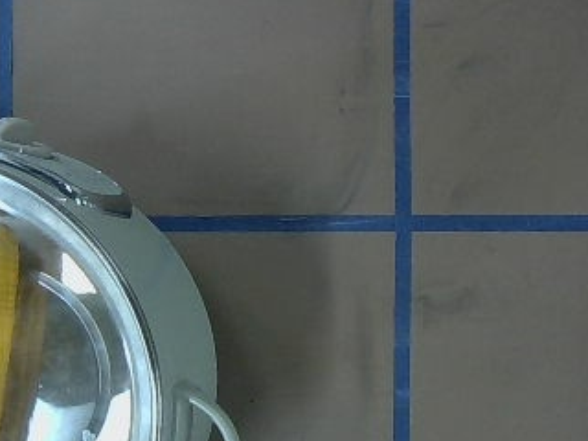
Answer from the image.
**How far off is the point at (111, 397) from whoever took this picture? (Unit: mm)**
415 millimetres

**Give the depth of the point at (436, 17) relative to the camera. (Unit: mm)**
511 millimetres

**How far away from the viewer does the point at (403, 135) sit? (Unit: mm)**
512 millimetres

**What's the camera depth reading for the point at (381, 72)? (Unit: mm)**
514 millimetres

